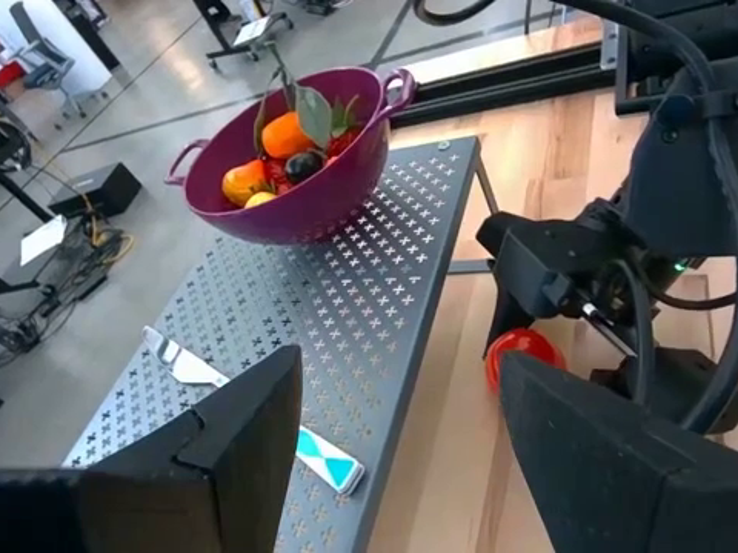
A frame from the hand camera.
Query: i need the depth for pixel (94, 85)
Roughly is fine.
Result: roughly 5007 mm
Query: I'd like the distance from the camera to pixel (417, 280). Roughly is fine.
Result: roughly 291 mm
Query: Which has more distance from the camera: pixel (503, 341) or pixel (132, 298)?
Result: pixel (132, 298)
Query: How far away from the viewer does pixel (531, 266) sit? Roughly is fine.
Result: roughly 268 mm
